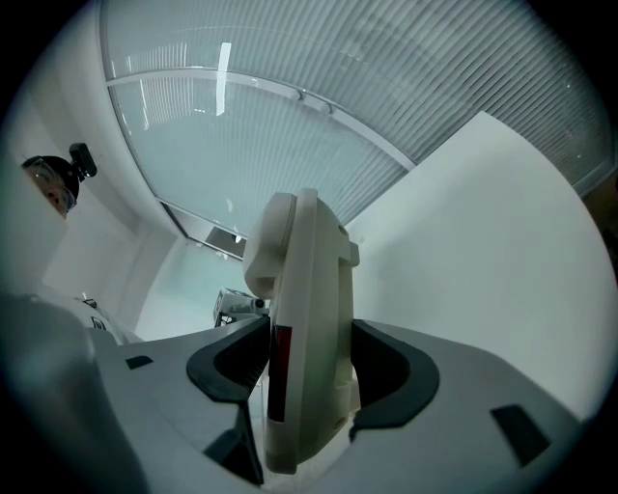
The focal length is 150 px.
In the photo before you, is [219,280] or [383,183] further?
[219,280]

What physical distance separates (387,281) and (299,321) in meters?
0.334

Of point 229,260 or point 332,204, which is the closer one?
point 332,204

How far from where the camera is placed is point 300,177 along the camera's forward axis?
22.19 inches

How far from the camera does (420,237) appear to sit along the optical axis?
283 mm

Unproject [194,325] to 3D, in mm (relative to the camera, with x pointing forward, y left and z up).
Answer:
(1399, 1429, -985)

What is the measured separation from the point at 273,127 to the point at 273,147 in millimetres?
74

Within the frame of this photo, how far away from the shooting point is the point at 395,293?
0.299 metres

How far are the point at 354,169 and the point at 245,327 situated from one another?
55.5 centimetres

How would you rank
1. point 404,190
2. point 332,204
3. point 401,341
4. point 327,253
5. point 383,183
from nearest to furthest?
point 401,341, point 327,253, point 404,190, point 383,183, point 332,204

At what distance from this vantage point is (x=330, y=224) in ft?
0.352

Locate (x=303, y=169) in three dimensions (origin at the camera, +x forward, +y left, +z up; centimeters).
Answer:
(52.9, 2.4, 30.1)

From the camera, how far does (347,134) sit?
382 millimetres

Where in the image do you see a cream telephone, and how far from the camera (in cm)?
[307, 288], 8.1 cm

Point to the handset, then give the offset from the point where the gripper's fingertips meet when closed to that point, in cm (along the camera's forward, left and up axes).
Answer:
(266,250), offset (-1.0, 2.2, 5.0)

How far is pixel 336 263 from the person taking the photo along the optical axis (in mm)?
100

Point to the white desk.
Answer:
[483,241]

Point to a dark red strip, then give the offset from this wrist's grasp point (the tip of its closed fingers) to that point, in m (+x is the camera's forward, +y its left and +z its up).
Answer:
(279,371), offset (-0.040, 0.010, -0.018)

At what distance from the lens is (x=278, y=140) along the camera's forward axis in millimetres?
446

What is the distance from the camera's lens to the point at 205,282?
165.5 cm

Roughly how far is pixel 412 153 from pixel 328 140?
27.6 cm

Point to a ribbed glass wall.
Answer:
(338, 68)
